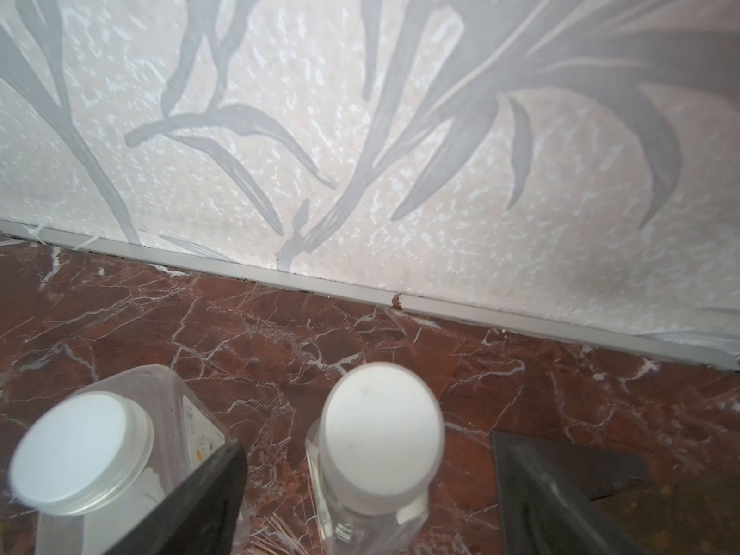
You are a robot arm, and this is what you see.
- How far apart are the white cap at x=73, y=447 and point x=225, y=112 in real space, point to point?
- 0.258m
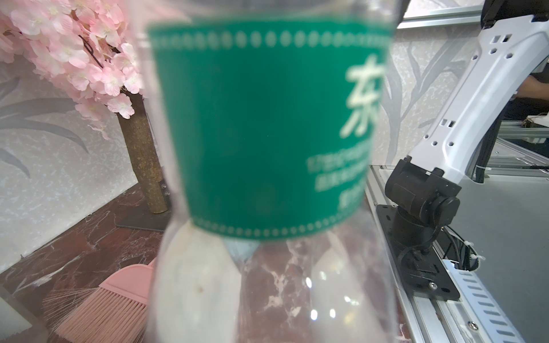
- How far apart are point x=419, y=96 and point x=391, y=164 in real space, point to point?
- 0.206m
